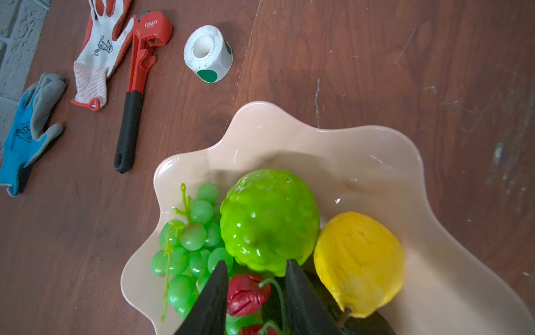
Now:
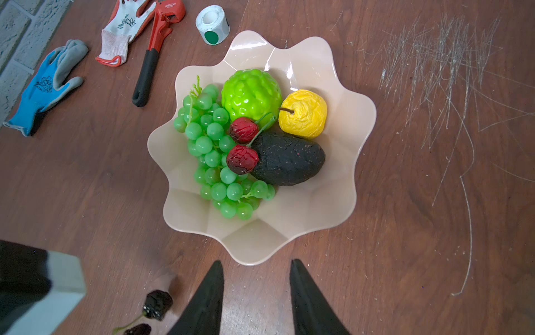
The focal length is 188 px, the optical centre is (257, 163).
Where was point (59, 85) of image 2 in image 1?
[39, 133]
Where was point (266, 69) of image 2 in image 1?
[290, 150]
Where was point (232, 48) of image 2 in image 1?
[235, 125]
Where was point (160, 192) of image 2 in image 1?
hidden
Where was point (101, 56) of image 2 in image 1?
[77, 98]
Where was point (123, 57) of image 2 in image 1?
[102, 99]
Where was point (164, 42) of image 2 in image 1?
[148, 76]
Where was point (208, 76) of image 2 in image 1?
[202, 164]
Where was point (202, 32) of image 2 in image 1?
[194, 70]
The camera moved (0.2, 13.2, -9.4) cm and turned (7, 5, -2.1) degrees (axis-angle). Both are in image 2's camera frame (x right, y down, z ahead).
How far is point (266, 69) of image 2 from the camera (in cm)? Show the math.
In image 1: (290, 150)
Lens distortion: small, but non-square pixels can throw off triangulation
Depth by eye: about 25.5 cm
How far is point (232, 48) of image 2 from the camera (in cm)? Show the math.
In image 1: (235, 125)
Lens distortion: small, but non-square pixels can throw off triangulation
Depth by eye: about 24.9 cm
